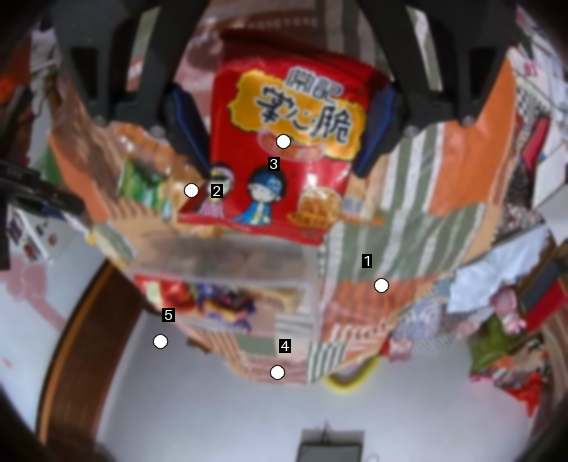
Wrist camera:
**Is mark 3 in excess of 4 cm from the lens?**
yes

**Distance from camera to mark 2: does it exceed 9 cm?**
yes

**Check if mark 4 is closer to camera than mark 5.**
yes

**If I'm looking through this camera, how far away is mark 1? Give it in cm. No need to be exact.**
29 cm

